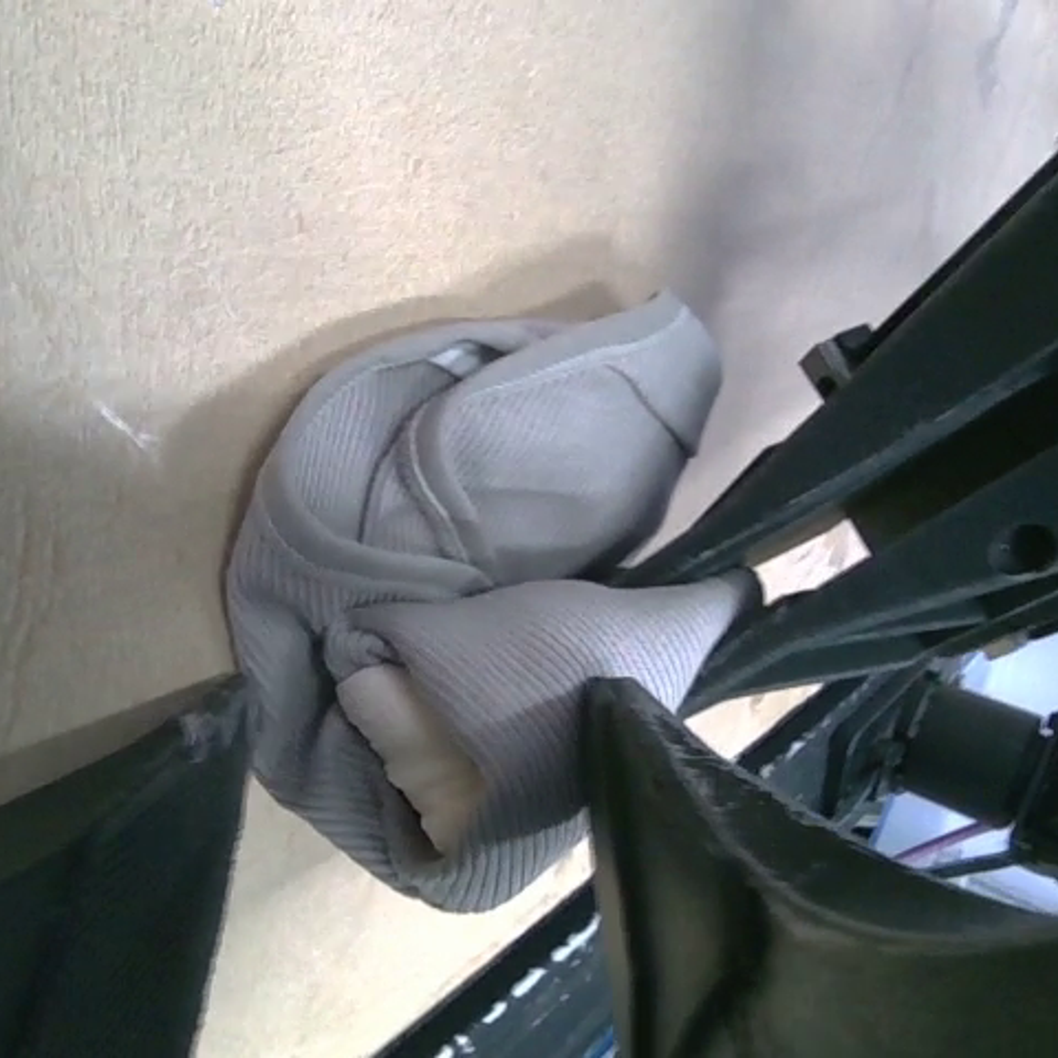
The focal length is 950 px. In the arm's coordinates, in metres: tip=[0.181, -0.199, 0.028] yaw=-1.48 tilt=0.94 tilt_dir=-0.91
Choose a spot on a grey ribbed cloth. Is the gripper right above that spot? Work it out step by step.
Grey ribbed cloth: pixel (481, 450)
Spot straight below the gripper: (436, 698)
Error right in the picture ≈ 0.021 m
Error up in the picture ≈ 0.034 m
Picture right, in the arm's axes = (cos(yaw), sin(yaw)) = (cos(-1.48), sin(-1.48)) = (0.091, -0.996)
Picture up, in the arm's axes = (-sin(yaw), cos(yaw)) = (0.996, 0.091)
Move = error right * picture right + error up * picture up = 0.021 * (0.091, -0.996) + 0.034 * (0.996, 0.091) = (0.036, -0.018) m
Goal = tip + move = (0.181, -0.199) + (0.036, -0.018) = (0.217, -0.217) m
Length of the move = sqrt(0.036^2 + (-0.018)^2) = 0.040 m
Lined up (within 0.02 m)? 0.040 >= 0.02, so no
